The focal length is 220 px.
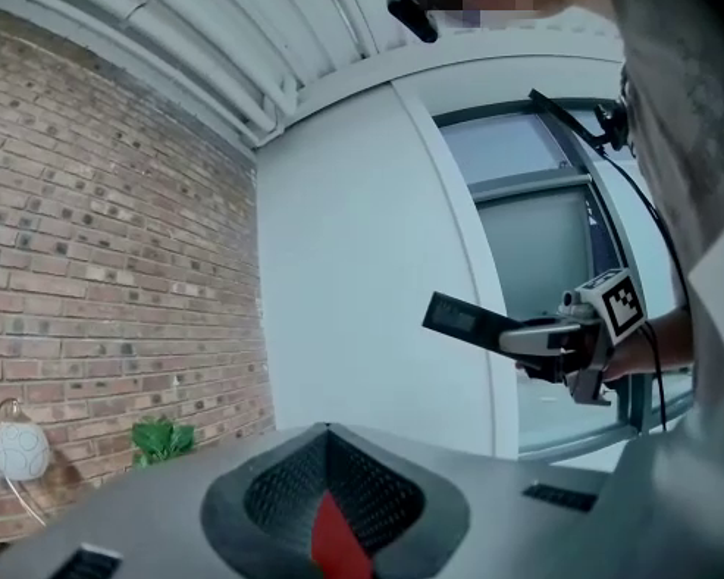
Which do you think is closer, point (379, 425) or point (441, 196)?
point (379, 425)

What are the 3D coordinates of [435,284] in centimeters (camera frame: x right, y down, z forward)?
(30.8, -2.4, 93.5)

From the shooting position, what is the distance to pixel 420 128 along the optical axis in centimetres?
108.8

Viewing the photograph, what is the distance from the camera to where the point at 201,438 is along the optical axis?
0.609 m

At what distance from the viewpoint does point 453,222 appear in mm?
962

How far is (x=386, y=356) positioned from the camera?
934 millimetres

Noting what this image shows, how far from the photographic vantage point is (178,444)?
42.3cm

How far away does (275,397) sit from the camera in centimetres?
105.8

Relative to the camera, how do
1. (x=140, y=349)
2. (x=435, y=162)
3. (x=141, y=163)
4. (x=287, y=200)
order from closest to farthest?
(x=140, y=349), (x=141, y=163), (x=435, y=162), (x=287, y=200)

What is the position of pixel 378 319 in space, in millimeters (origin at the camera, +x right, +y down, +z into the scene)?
(72, 131, 975)

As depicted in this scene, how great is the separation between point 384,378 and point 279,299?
0.680 metres

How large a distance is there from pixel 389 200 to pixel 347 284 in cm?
45.6

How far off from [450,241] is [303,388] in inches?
38.23

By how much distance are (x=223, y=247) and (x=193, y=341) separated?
20.16 inches

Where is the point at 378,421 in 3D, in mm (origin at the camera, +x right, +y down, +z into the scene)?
(86, 574, 887)

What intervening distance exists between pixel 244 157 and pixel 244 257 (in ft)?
2.581

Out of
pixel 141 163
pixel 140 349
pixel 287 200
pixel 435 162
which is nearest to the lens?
pixel 140 349

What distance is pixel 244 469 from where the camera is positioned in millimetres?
52

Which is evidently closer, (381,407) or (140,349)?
(140,349)

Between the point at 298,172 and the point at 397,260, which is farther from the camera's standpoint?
the point at 298,172

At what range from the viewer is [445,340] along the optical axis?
34.64 inches

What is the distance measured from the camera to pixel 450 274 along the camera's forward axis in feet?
3.039

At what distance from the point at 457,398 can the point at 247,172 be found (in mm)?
1763
